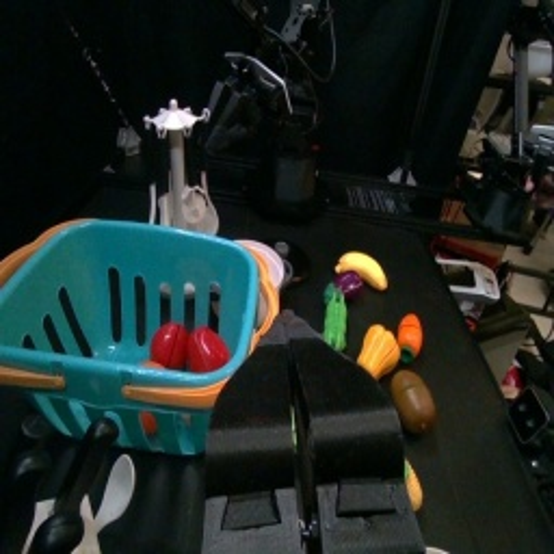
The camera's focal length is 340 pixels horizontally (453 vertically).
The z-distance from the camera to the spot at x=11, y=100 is 0.601 meters.
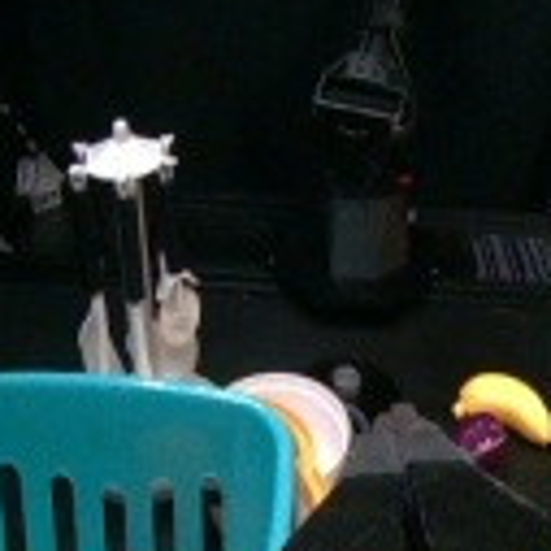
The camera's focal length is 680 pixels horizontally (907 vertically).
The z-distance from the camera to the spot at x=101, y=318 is 0.598 meters.
